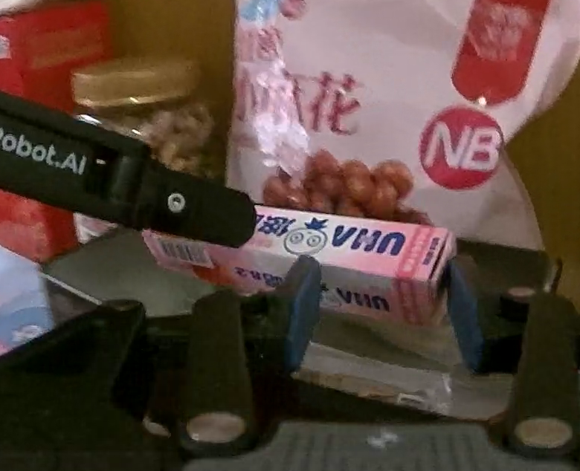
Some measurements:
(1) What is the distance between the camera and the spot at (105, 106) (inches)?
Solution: around 13.0 inches
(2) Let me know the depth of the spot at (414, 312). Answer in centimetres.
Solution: around 14.3 centimetres
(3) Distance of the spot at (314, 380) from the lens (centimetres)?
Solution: around 16.4 centimetres
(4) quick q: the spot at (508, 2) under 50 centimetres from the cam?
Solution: yes
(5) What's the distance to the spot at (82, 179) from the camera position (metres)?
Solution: around 0.141 metres
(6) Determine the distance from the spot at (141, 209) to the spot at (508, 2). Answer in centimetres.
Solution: around 22.3 centimetres
